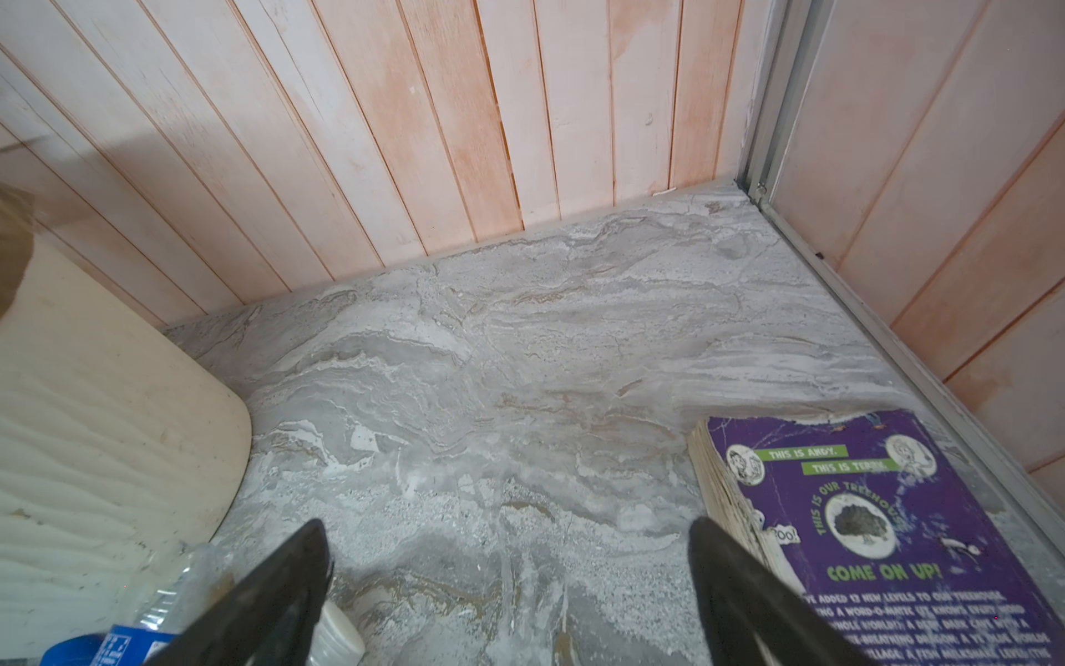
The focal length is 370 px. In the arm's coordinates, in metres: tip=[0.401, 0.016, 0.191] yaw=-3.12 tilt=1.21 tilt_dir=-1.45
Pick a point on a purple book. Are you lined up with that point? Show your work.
Purple book: at (911, 574)
Spot straight below the gripper: (578, 621)
Gap right in the picture ≈ 0.167 m
Gap up in the picture ≈ 0.010 m
Picture right, in the arm's axes = (cos(yaw), sin(yaw)) = (cos(-3.12), sin(-3.12)) = (-1.000, -0.022)
Picture up, in the arm's axes = (-sin(yaw), cos(yaw)) = (0.022, -1.000)
Move = gap right * picture right + gap up * picture up = 0.167 * (-1.000, -0.022) + 0.010 * (0.022, -1.000) = (-0.167, -0.014) m
Target = tip + move = (0.401, 0.016) + (-0.167, -0.014) = (0.234, 0.002) m
Length of the move = sqrt((-0.167)^2 + (-0.014)^2) = 0.168 m
Lined up (within 0.02 m)? 0.168 >= 0.02, so no
